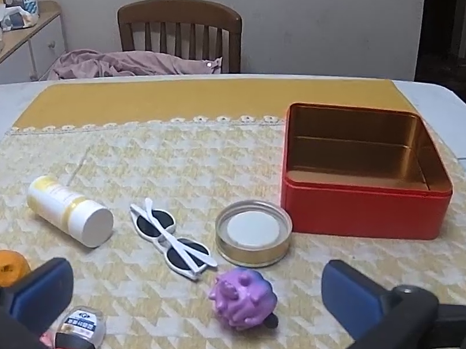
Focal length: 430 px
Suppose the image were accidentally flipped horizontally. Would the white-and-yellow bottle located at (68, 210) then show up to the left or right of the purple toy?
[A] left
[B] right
[B] right
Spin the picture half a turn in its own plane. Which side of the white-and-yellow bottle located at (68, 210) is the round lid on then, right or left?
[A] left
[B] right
[A] left
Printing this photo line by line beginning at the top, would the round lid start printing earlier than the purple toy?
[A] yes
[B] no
[A] yes
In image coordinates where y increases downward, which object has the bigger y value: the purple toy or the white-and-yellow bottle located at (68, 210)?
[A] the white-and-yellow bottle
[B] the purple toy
[B] the purple toy
